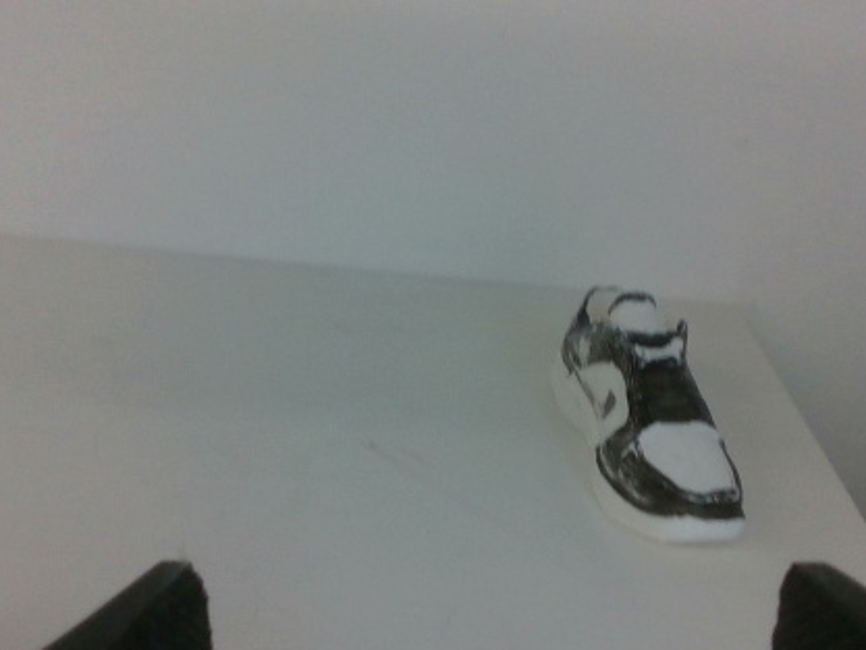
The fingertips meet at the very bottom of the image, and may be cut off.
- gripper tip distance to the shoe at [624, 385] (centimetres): 32.3
